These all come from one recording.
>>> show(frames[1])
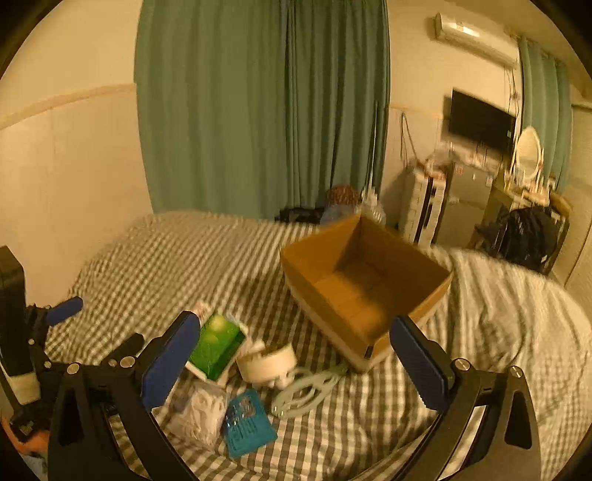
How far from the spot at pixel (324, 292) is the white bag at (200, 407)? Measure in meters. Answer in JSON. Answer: {"estimate_m": 0.283}
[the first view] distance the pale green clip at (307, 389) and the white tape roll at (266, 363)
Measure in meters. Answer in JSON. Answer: {"estimate_m": 0.080}
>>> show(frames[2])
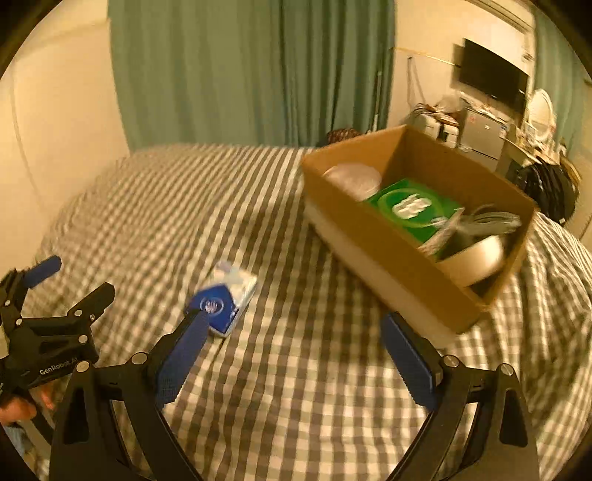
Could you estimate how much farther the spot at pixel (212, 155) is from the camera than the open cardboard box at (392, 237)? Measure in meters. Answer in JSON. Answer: {"estimate_m": 0.291}
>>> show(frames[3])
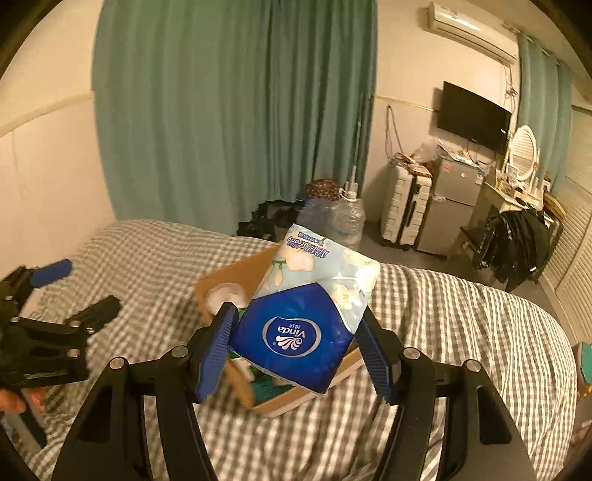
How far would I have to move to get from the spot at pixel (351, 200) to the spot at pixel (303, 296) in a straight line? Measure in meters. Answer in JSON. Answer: {"estimate_m": 1.437}
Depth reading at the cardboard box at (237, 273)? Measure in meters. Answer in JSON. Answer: {"estimate_m": 0.369}
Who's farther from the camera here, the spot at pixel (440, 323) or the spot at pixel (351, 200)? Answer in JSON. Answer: {"estimate": "spot at pixel (351, 200)"}
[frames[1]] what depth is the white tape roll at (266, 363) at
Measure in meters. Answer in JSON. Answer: {"estimate_m": 0.248}
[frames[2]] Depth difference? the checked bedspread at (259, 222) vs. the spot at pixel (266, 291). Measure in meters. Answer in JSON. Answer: {"estimate_m": 0.064}
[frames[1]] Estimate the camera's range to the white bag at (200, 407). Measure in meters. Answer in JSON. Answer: {"estimate_m": 0.213}
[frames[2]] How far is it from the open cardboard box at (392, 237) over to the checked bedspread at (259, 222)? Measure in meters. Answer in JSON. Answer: {"estimate_m": 0.194}
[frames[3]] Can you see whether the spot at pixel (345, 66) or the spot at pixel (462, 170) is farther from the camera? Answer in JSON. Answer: {"estimate": "spot at pixel (345, 66)"}
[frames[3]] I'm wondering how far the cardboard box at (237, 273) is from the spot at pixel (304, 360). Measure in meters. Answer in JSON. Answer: {"estimate_m": 0.299}
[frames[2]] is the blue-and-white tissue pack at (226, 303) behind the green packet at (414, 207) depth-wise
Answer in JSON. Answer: {"estimate": true}
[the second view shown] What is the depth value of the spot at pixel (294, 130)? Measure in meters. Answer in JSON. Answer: {"estimate_m": 1.871}
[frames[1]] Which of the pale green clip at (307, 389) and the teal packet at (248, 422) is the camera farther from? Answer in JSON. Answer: {"estimate": "pale green clip"}
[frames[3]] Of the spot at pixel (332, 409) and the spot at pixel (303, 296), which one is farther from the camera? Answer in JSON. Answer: {"estimate": "spot at pixel (332, 409)"}
